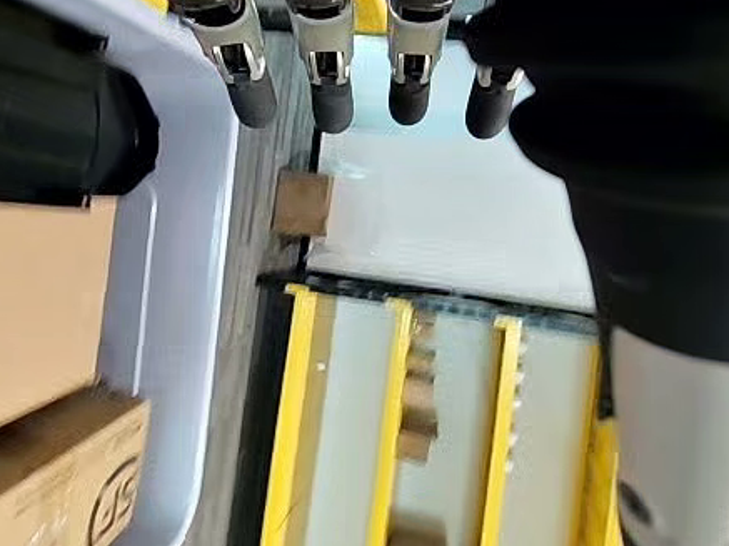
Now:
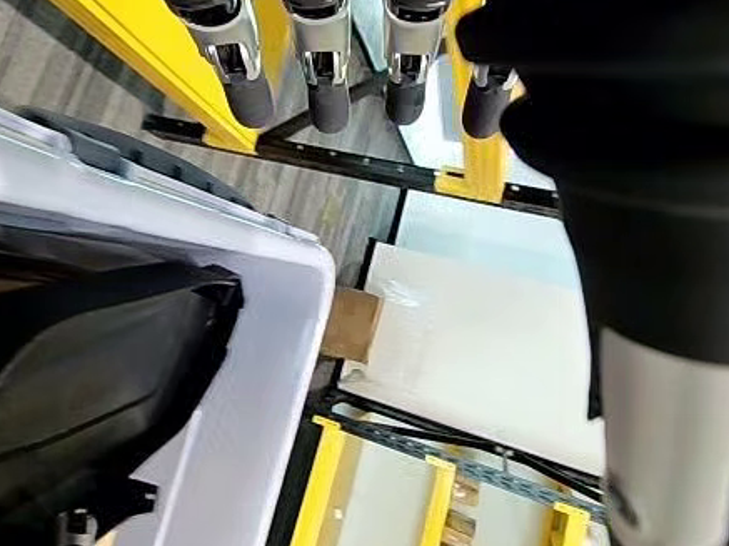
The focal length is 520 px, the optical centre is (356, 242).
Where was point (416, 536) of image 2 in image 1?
[386, 370]
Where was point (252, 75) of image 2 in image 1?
on the gripper
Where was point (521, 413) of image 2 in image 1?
[468, 259]
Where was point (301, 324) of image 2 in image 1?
[221, 111]
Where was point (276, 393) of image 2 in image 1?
[212, 167]
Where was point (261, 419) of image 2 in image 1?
[204, 189]
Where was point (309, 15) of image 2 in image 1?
on the gripper
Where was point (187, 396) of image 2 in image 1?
[141, 166]
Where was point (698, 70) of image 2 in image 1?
on the gripper
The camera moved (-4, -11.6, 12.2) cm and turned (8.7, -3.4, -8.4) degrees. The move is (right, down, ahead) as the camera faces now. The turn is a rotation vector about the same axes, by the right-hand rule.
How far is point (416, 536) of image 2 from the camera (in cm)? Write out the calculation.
Same point in image 1: (386, 370)
Lens distortion: small
With the camera's turn undone = (386, 370) rotated by (-8.7, 3.4, 8.4) degrees = (393, 464)
Shift in y = 464 - 536 = -72 px
Pixels from centre = 464 - 242 = 222 px
Depth = (focal length · move down - pixels from centre · move ahead) / shift = (520 · (-11.6) - 222 · 12.2) / (-72) = (-6032 - 2708.4) / (-72) = -8740.4 / (-72) = 121.4 cm
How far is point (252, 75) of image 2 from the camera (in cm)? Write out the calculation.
Same point in image 1: it moves with the camera, so can't triangulate
Depth ≈ 15.8 cm
